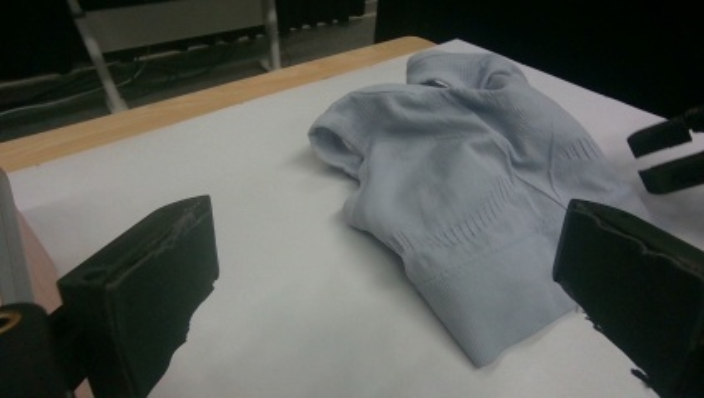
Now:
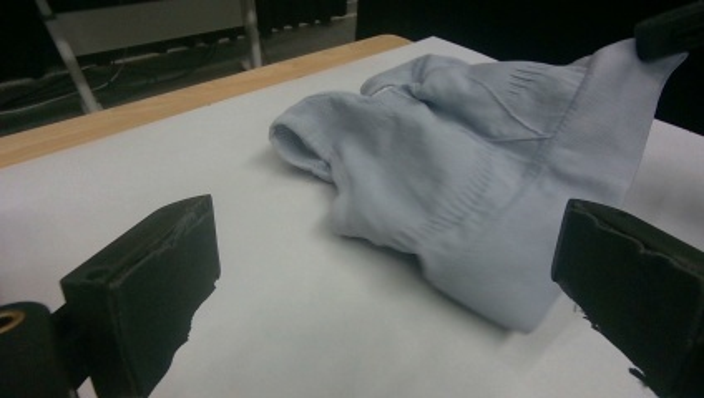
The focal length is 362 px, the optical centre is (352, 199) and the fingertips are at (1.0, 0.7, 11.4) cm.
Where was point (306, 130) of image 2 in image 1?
[346, 127]
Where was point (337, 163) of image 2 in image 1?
[369, 162]
